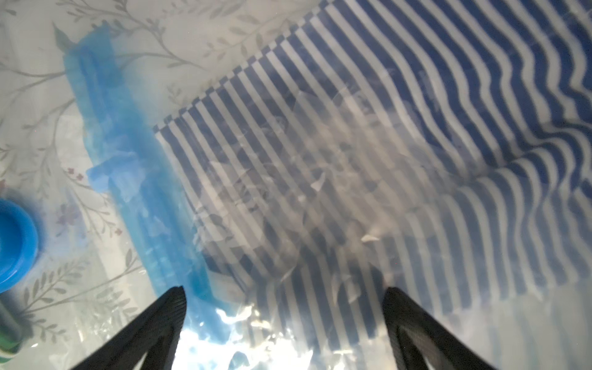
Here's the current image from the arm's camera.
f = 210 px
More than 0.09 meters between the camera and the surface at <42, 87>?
yes
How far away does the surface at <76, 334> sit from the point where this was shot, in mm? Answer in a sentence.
The surface at <76, 334> sits 128 millimeters from the camera.
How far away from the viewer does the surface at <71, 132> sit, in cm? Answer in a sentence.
Along the camera's viewing axis, the surface at <71, 132> is 13.1 centimeters out.
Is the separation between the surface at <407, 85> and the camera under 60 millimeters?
no
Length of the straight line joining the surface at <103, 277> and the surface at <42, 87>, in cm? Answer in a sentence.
distance from the surface at <103, 277> to the surface at <42, 87> is roughly 11.9 centimeters
